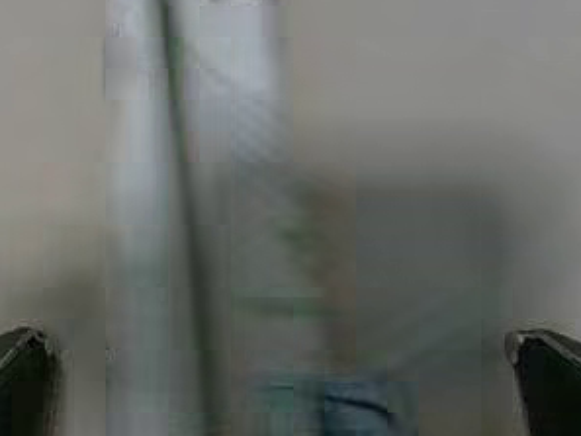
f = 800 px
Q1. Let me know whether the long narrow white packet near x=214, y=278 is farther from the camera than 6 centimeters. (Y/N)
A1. Y

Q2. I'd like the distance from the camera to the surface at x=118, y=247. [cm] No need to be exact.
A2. 10 centimeters

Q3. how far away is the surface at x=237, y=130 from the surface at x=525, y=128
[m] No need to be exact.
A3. 0.05 meters

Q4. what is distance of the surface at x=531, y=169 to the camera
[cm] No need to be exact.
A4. 12 centimeters

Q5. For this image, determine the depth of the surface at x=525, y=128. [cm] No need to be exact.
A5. 12 centimeters

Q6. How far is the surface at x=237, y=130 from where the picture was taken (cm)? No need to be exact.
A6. 10 centimeters

